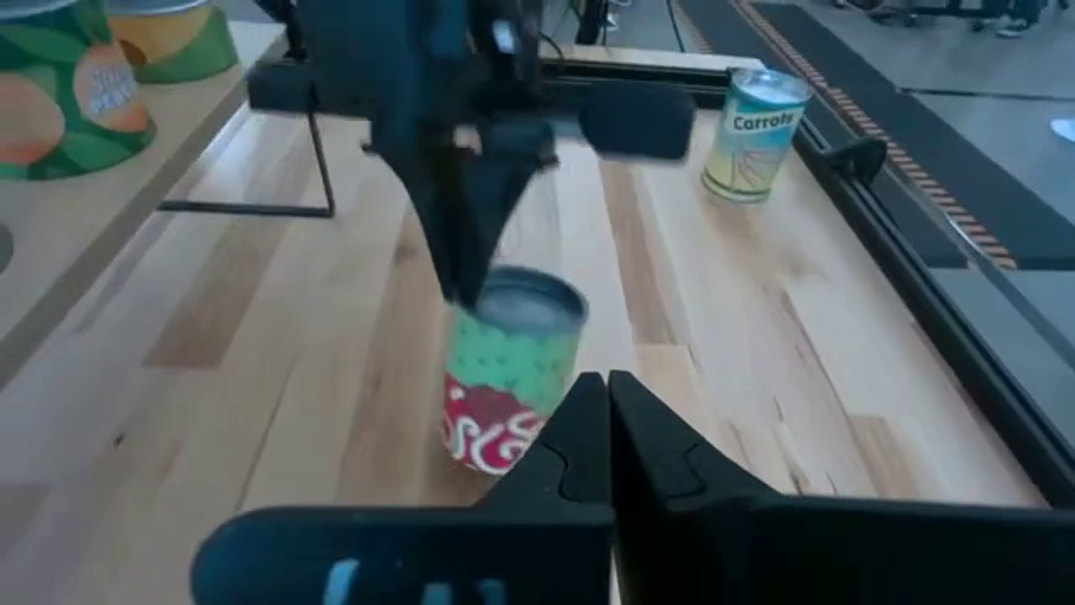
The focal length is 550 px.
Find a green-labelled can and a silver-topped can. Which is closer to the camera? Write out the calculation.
Green-labelled can: pixel (513, 347), depth ≈ 24.1 cm
Silver-topped can: pixel (766, 93), depth ≈ 45.9 cm
Depths: 24.1 < 45.9
Answer: green-labelled can
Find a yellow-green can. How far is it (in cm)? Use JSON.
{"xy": [173, 34], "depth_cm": 26.5}
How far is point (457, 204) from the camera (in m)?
0.23
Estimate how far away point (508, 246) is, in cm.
44.0
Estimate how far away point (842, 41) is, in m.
3.70
